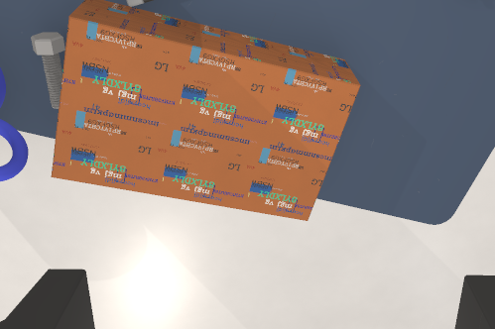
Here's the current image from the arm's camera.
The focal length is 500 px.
Sideways distance, fingertips to the bolt? Answer: Probably 16cm left.
If I wanted my jaws lined up with the box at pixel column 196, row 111, how far would I slide sideways? Answer: Just about 5cm left.
Check whether the spot at pixel column 270, row 325 sits less than 90cm away from the jaw tips. Return a boolean. Answer: True
How far to go forward till I'm level with the box? Answer: Roughly 23cm ahead of the tips.
how far till the fingertips are even with the bolt Answer: The bolt is 25cm ahead.
